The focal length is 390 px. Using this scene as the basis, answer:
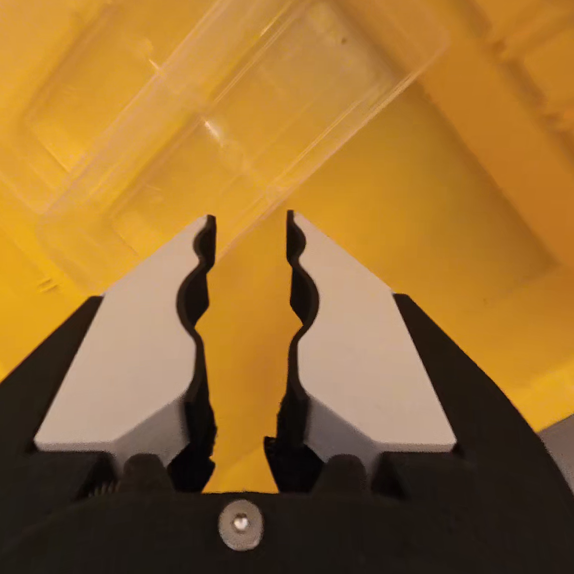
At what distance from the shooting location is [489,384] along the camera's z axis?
0.08 metres

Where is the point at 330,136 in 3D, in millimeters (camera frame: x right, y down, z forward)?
(17, -63, 158)

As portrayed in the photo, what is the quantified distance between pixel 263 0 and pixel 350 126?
2.35 inches

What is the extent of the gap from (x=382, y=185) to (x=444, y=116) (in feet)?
0.11

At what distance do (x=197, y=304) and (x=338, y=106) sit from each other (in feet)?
0.34

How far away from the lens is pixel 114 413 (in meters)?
0.07

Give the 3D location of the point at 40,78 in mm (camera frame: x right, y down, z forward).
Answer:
(-111, -94, 158)

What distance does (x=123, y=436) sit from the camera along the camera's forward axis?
6.5cm

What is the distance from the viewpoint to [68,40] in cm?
15.3

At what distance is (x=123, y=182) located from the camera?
0.17 meters

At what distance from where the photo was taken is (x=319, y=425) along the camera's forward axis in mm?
73

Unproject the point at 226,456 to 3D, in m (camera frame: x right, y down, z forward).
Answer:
(-0.032, 0.085, 0.207)

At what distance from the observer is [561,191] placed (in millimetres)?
127

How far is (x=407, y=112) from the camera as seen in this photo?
153 millimetres

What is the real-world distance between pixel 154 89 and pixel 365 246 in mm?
110

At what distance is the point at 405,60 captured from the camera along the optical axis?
0.14 meters
